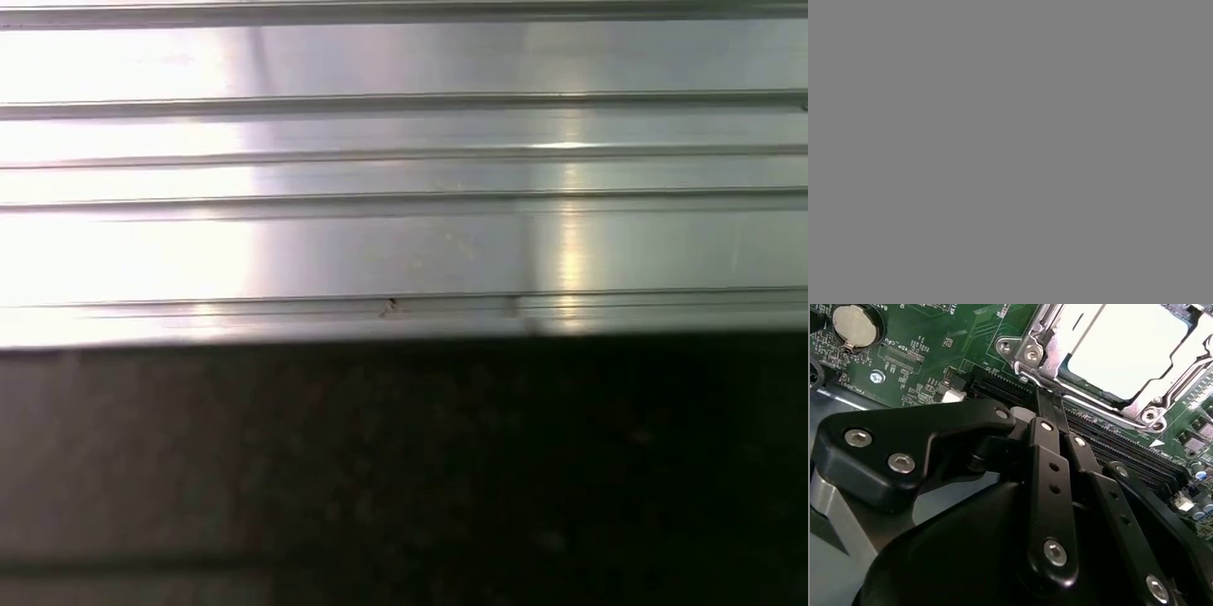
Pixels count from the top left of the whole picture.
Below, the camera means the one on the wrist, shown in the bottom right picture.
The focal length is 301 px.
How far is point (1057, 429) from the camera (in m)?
0.119
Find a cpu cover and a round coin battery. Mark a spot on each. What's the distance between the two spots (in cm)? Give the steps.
Cpu cover: at (1043, 317), depth ≈ 13.1 cm
Round coin battery: at (855, 324), depth ≈ 13.6 cm
Gap across the image ≈ 8.5 cm
Depth gap = 13.6 - 13.1 = 0.5 cm
Total distance = sqrt(gap across the image^2 + depth gap^2) = sqrt(8.5^2 + 0.5^2) = 8.5 cm
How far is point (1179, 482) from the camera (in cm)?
17.8
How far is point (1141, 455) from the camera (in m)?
0.175
